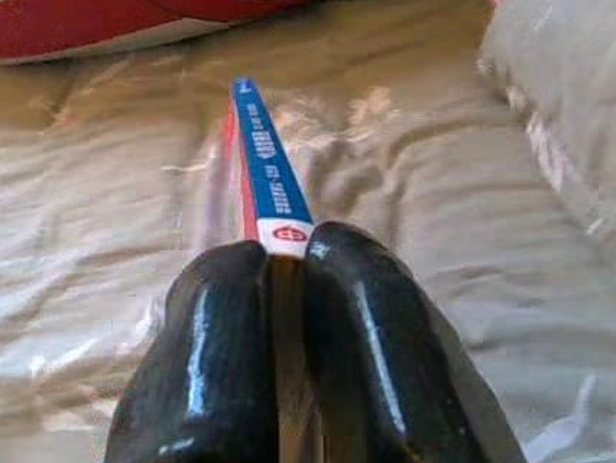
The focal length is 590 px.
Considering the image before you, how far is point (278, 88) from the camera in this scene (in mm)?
560

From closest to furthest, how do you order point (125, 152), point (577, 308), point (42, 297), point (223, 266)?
point (223, 266), point (577, 308), point (42, 297), point (125, 152)

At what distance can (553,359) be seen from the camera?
32.0 centimetres

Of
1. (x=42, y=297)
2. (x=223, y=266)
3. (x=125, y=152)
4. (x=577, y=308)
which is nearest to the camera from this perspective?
(x=223, y=266)

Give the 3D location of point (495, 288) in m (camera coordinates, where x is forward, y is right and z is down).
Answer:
(0.362, 0.114, 0.036)

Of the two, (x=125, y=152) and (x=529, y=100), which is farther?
(x=125, y=152)

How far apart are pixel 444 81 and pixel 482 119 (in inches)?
2.52

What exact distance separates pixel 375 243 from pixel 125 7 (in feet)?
1.90

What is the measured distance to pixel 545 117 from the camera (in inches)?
16.75

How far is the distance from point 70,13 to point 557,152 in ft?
1.56

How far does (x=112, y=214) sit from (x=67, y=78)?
0.839 feet

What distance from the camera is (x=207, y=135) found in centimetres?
53.1

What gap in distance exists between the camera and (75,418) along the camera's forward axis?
0.34 meters

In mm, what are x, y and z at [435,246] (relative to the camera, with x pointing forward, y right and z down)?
(397, 85, 11)

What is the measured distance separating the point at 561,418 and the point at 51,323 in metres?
0.33

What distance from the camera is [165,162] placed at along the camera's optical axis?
1.679 ft

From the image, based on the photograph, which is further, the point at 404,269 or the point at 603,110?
the point at 603,110

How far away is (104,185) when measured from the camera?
50.2 cm

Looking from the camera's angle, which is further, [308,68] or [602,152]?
[308,68]

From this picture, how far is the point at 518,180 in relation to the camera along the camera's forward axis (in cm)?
43.0

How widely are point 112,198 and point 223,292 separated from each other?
447 mm

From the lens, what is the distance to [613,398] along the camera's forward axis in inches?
11.71

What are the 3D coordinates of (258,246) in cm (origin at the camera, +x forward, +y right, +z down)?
(8.2, -0.7, 0.2)
